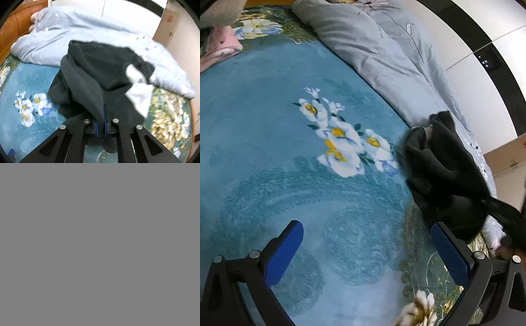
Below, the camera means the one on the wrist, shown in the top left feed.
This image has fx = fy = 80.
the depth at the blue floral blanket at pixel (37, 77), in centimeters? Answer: Around 24.7 centimeters.
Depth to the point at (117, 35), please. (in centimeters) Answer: Around 50.2 centimeters.
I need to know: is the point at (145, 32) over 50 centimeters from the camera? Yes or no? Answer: Yes.
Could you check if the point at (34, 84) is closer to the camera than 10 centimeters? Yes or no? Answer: No.
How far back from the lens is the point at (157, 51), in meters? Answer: Around 0.560 meters.
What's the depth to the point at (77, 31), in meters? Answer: Around 0.394 meters.
